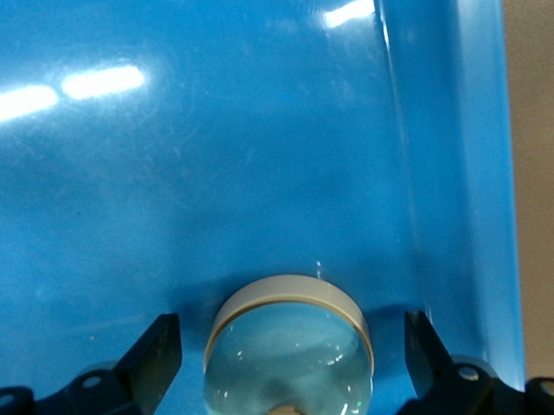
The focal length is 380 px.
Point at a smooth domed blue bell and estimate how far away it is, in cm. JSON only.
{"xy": [288, 351], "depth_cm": 12.3}
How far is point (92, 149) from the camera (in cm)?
13.1
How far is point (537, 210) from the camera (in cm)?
14.3
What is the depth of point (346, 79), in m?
0.126
